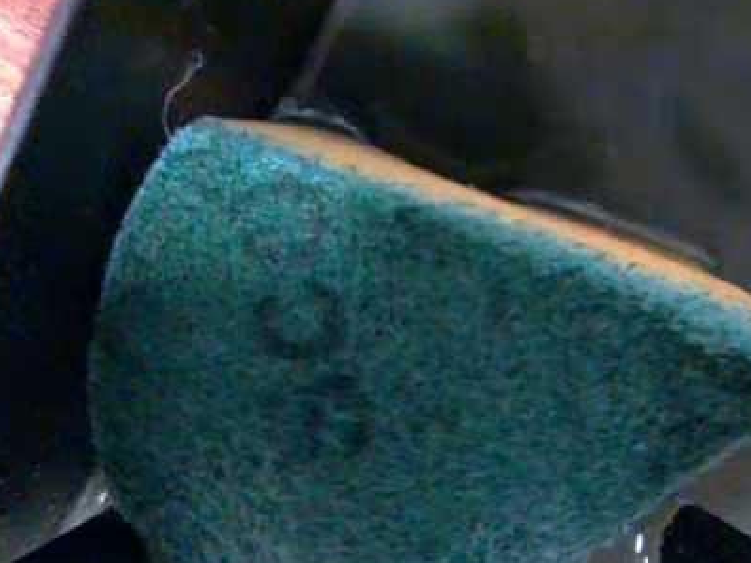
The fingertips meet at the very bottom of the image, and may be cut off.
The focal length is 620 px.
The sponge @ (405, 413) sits 4.1 cm from the gripper's fingertips.
